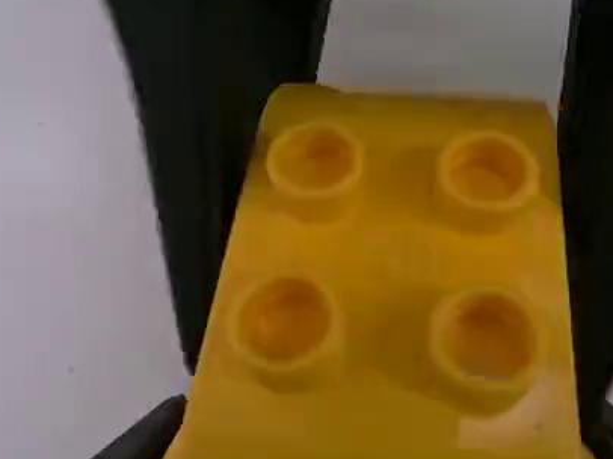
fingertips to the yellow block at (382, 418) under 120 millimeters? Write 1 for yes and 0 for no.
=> 1
